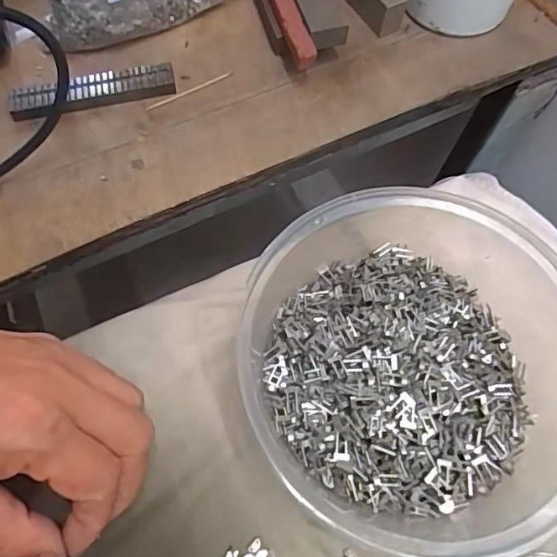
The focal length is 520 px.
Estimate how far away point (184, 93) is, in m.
0.32
